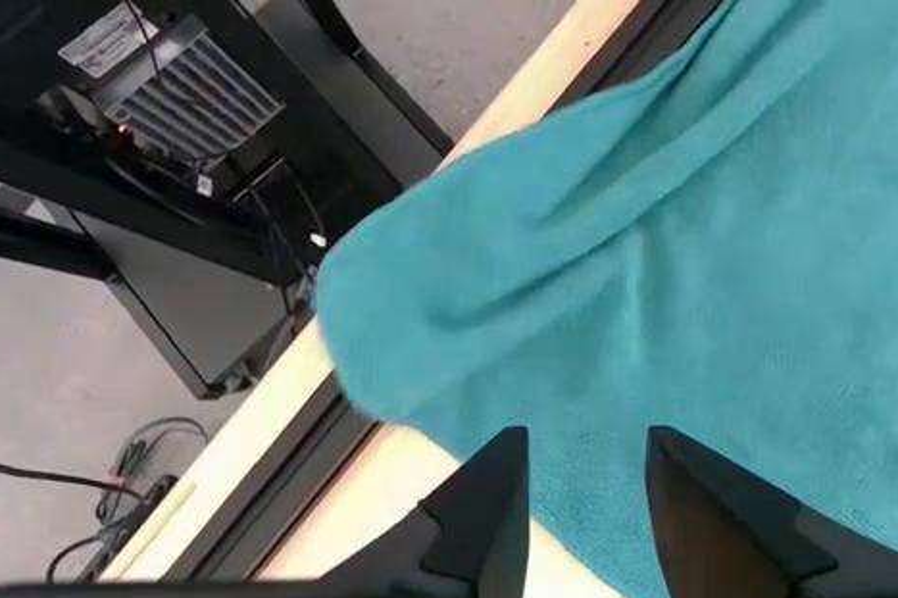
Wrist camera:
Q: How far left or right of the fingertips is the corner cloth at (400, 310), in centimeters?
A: Roughly 5.8cm left for the corner cloth at (400, 310).
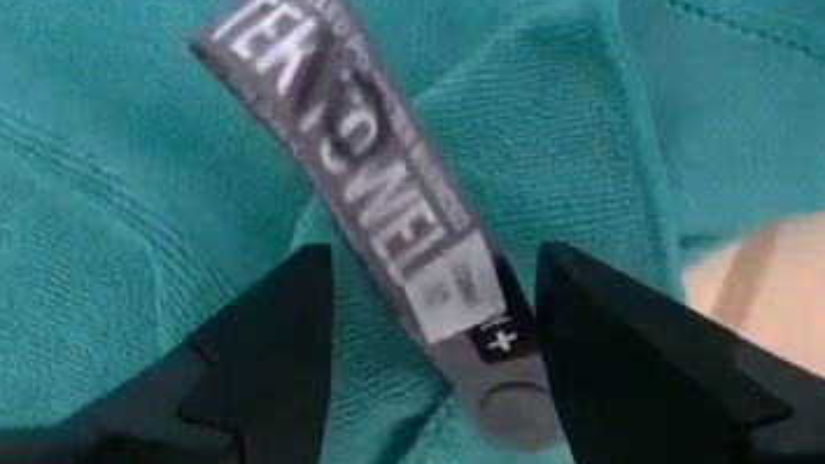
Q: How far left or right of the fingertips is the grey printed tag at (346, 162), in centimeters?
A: Roughly 1.4cm left for the grey printed tag at (346, 162).
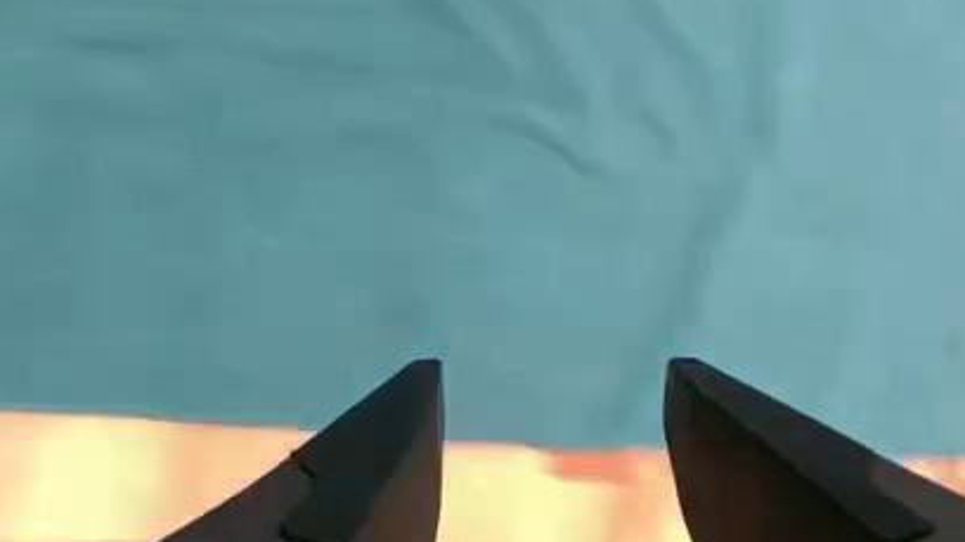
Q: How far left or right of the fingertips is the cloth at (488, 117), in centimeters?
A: Roughly 1.3cm left for the cloth at (488, 117).
